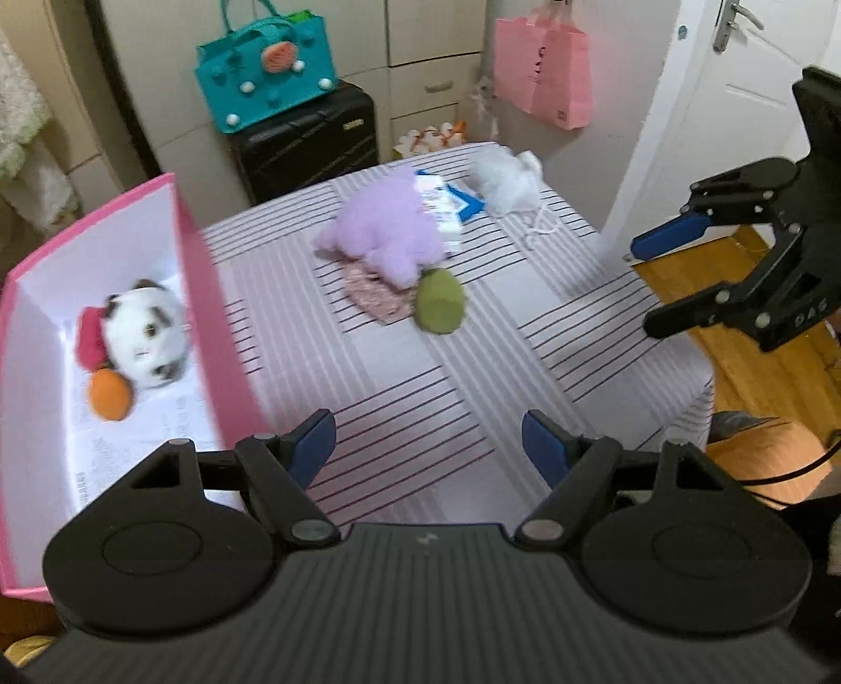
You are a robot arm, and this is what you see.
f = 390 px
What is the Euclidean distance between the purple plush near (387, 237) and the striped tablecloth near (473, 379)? The Euclidean distance from the purple plush near (387, 237) to the striped tablecloth measures 122 mm.
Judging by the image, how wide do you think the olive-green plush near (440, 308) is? The width across the olive-green plush near (440, 308) works out to 39 mm.
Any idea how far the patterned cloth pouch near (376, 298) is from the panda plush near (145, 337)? distance from the patterned cloth pouch to the panda plush near (145, 337) is roughly 181 mm
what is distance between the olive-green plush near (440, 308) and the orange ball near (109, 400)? The vector from the olive-green plush near (440, 308) to the orange ball has a length of 279 mm.
